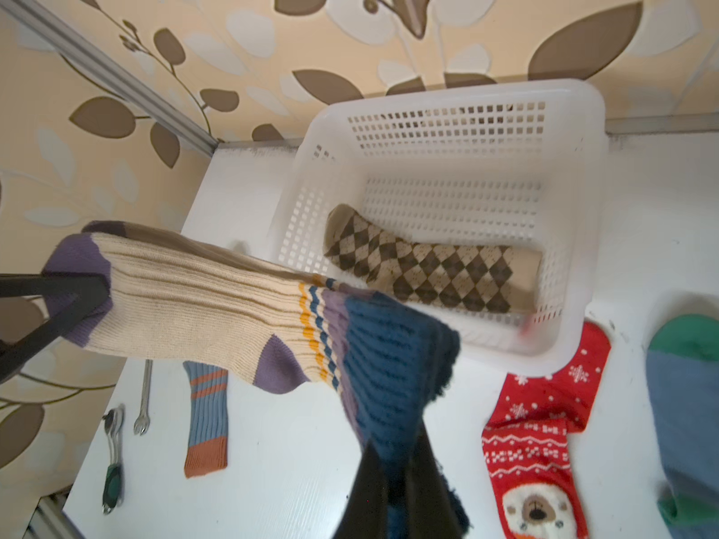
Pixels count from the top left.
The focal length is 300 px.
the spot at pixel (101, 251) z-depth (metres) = 0.221
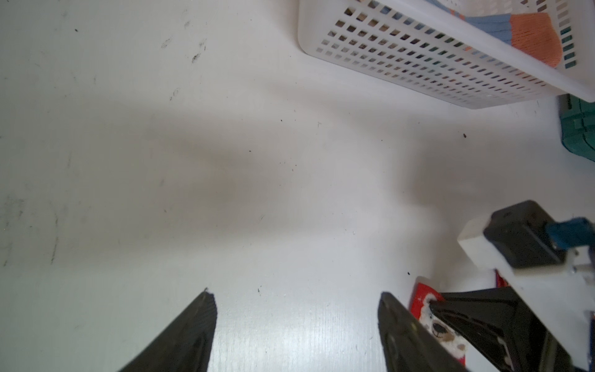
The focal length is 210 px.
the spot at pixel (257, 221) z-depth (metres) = 0.183
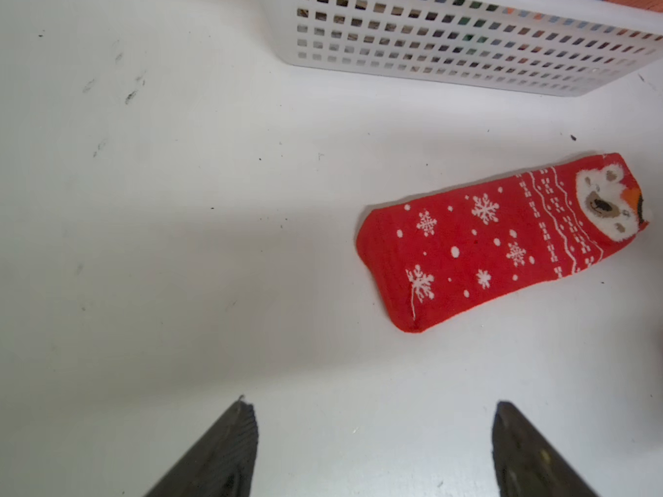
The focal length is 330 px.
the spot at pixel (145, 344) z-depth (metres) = 0.195
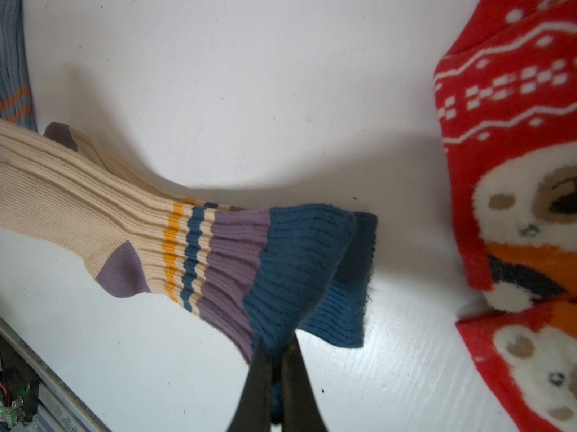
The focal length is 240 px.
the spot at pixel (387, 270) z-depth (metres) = 0.139
